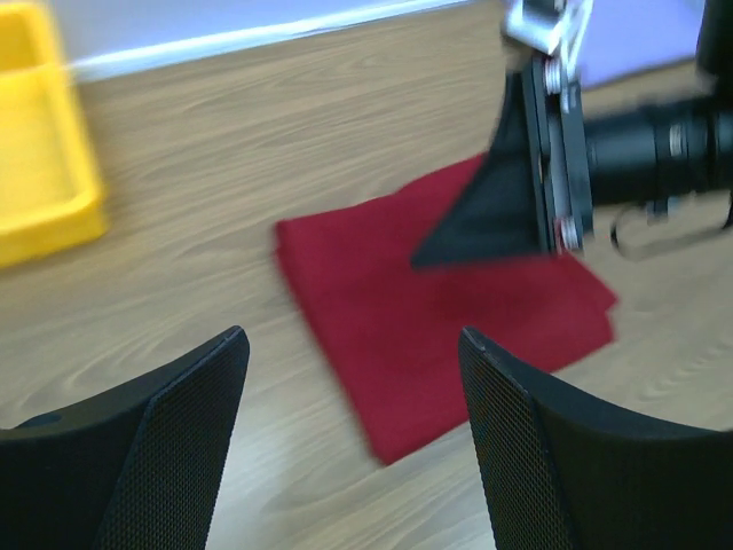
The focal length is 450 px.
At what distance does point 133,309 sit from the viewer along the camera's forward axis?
0.370 meters

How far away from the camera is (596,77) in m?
0.543

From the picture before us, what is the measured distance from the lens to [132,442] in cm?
7.8

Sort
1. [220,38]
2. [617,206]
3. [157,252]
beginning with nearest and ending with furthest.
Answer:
[617,206]
[157,252]
[220,38]

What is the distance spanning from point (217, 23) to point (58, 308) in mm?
357

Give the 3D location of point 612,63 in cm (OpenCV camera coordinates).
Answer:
(30.0, -26.8, 54.7)

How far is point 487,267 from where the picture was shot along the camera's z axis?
0.417 m

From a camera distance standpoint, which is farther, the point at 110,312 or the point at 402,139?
the point at 402,139

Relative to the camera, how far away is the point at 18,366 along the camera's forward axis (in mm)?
341

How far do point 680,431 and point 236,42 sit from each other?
57.2cm

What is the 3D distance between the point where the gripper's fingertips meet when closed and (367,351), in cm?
22.6

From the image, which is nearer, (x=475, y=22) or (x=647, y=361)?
(x=647, y=361)

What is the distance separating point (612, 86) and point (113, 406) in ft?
2.144

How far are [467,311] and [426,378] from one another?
7.1 centimetres

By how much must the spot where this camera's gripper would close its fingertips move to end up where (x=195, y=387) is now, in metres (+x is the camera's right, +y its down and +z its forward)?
(-0.035, 0.007, -0.044)

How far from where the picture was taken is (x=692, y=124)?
216 mm

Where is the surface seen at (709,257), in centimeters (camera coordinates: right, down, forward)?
(35.9, -2.5, 46.9)

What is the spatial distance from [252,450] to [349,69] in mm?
419

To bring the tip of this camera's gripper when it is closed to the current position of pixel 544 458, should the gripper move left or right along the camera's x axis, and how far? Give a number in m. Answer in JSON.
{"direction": "right", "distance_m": 0.037}

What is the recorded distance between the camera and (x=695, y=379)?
408mm

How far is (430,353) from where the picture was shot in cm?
37.7

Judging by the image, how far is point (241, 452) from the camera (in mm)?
336

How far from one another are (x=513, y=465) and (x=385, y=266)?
317 millimetres

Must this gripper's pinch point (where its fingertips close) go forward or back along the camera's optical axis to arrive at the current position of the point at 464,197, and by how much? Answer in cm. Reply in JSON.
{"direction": "forward", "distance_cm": 10.7}

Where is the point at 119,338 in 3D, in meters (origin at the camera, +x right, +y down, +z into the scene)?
(-0.202, 0.047, 0.359)

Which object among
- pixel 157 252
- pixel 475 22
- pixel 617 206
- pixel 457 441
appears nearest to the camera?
pixel 617 206

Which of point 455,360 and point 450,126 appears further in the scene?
point 450,126
